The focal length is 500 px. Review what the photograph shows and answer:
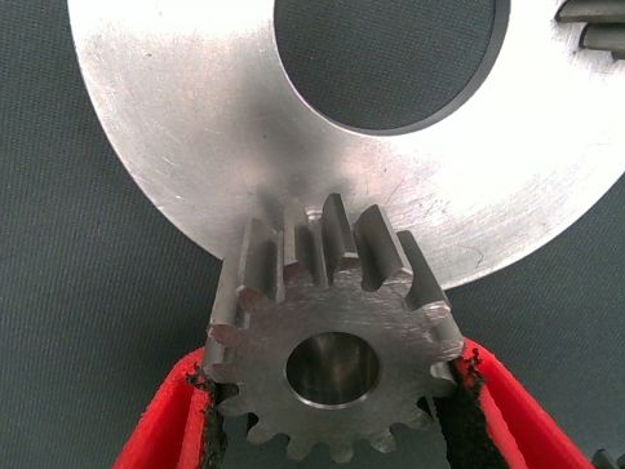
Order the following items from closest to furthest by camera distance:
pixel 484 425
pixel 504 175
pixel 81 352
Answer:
pixel 484 425 → pixel 504 175 → pixel 81 352

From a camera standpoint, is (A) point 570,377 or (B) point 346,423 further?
(A) point 570,377

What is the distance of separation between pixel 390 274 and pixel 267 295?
0.02 metres

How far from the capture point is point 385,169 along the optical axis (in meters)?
0.12

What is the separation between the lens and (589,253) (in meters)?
0.14

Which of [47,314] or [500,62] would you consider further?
[47,314]

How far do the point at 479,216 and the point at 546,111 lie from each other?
0.091ft

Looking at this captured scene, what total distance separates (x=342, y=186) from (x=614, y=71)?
0.211 ft

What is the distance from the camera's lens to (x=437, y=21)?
11.1cm

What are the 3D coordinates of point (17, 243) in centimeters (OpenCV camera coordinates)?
(-7.7, 0.2, 12.5)

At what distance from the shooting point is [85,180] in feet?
0.39

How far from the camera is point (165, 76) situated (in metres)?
0.10

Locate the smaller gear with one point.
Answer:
[332, 333]

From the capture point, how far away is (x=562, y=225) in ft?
0.41

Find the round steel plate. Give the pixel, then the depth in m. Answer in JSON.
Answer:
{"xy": [187, 110], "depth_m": 0.108}

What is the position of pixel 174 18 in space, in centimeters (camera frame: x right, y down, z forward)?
(-2.9, -4.5, 10.0)

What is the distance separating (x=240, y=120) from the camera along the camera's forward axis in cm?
11.0

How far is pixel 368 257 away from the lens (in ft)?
0.27

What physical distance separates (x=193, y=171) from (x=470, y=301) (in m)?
0.08
